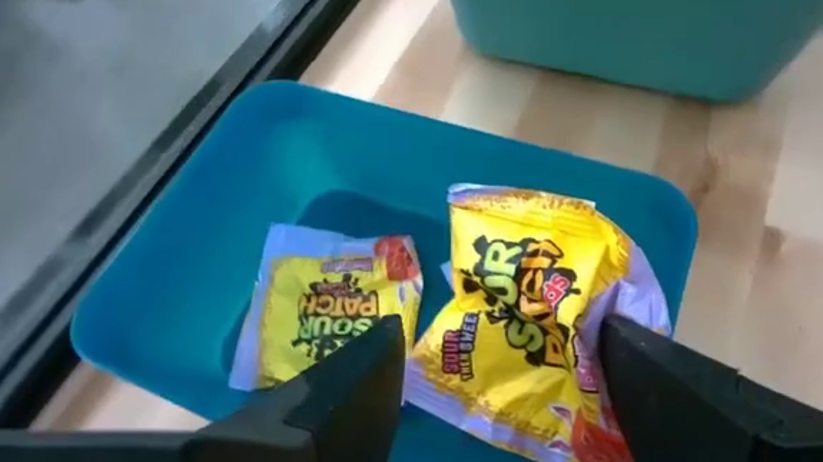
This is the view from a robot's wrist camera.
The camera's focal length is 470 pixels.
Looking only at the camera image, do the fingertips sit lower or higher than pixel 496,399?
higher
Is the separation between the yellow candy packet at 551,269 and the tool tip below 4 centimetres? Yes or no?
yes
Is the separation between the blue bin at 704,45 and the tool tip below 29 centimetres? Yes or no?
yes
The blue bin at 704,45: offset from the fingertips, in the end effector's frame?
right: 10.0 centimetres, up: 7.4 centimetres, forward: 13.4 centimetres
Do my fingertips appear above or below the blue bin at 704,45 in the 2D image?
below
